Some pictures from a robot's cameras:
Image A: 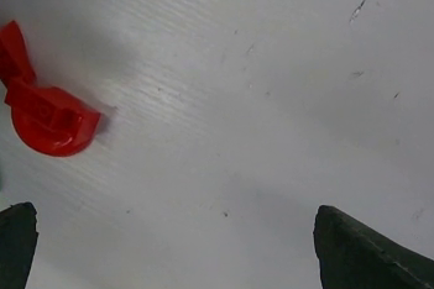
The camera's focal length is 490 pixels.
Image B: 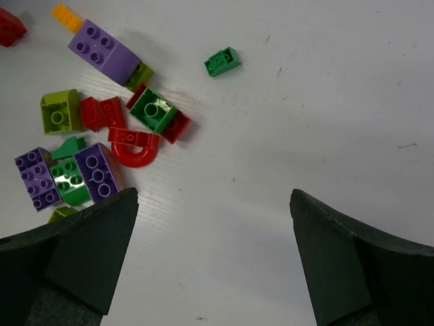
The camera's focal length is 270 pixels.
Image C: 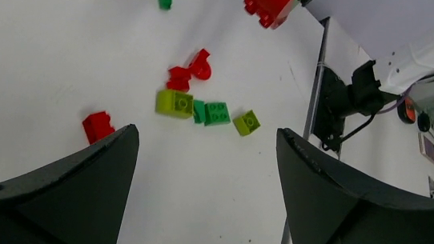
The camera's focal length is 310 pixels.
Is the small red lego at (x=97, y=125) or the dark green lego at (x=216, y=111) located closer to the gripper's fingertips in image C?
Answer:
the small red lego
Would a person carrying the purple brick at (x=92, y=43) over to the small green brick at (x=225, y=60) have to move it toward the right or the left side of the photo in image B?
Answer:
right
